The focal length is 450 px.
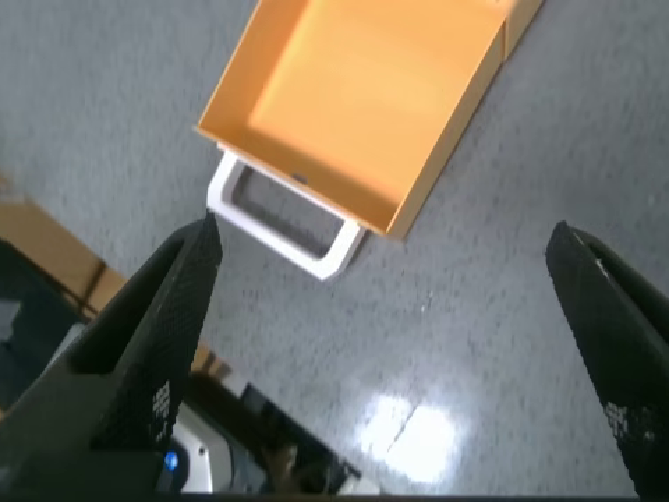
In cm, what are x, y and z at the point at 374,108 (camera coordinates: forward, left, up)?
(40.1, -3.6, 12.7)

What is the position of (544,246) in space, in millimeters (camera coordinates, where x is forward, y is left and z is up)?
(344, -162, 4)

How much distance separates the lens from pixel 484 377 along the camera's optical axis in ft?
1.147

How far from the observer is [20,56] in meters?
0.567

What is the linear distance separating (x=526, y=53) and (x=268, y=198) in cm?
25.4

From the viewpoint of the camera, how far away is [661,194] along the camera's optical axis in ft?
1.048

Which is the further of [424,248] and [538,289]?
[424,248]

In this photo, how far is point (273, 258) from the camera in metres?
0.423

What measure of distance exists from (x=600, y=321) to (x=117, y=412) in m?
0.096

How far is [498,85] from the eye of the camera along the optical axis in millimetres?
367

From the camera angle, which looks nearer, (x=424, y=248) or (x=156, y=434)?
(x=156, y=434)

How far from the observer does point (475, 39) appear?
365 mm

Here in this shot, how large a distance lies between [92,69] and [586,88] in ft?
1.676

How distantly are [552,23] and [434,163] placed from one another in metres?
0.154

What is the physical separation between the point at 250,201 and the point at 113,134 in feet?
0.633

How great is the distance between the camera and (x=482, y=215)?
362mm

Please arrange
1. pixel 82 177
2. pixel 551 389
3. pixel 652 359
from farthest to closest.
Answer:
pixel 82 177 > pixel 551 389 > pixel 652 359

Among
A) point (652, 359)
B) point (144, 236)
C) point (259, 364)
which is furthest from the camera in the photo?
point (144, 236)

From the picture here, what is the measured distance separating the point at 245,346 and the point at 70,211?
0.881ft

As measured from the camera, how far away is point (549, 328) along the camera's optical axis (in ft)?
1.104

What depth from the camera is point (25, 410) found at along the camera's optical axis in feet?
0.236

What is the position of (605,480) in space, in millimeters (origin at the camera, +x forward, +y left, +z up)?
(314, -195, -165)

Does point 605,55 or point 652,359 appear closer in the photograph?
point 652,359
